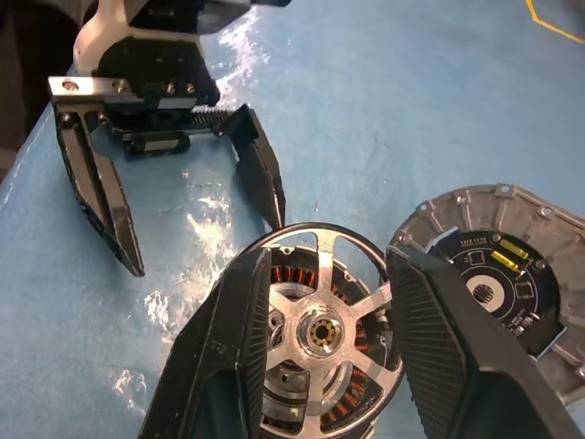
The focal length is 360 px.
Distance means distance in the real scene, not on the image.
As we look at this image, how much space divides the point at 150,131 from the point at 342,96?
171 mm

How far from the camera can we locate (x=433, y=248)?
0.568ft

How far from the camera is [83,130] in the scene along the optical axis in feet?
0.527

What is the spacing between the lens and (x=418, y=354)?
78 mm

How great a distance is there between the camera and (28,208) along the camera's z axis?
188mm

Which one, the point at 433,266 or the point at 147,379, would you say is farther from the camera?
the point at 147,379

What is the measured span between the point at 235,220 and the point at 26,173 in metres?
0.117

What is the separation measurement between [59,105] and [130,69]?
3.5 centimetres

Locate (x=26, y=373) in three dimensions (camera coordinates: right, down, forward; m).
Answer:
(-0.114, 0.067, 0.156)

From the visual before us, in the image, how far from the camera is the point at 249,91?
277 millimetres

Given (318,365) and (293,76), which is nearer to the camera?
(318,365)

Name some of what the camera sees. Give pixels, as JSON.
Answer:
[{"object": "spoked rotor", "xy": [320, 329]}]

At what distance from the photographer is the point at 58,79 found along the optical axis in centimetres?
15.9

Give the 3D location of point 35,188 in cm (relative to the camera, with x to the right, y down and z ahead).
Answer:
(-13.6, -1.7, 19.3)

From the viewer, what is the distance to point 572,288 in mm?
135

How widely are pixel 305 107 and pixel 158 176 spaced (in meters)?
0.132

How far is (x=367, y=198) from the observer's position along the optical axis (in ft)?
0.860

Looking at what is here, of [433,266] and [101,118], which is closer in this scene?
[433,266]
